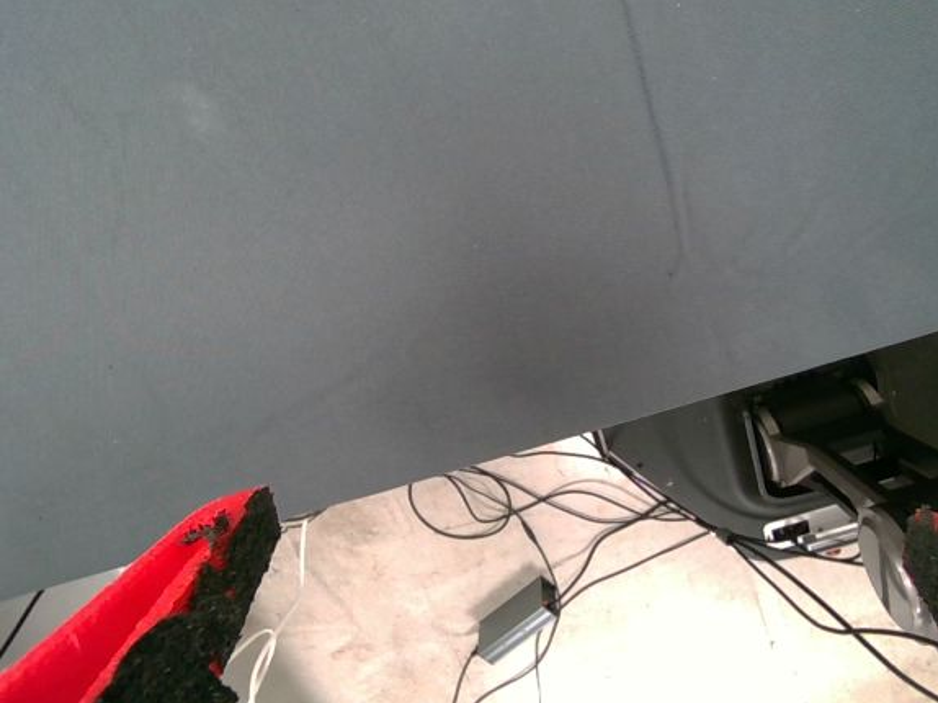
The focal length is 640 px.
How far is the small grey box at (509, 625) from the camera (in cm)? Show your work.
Actual size ≈ 26.0 cm
Edges: (477, 650), (554, 592)
Size in the image = √((554 - 477)² + (650 - 592)²) = 96 px
Depth = focal length · actual size / size in the image = 640 · 26.0 / 96 = 173.3 cm
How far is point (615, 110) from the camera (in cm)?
26.1
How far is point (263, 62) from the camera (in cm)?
24.8
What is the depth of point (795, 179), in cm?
27.6
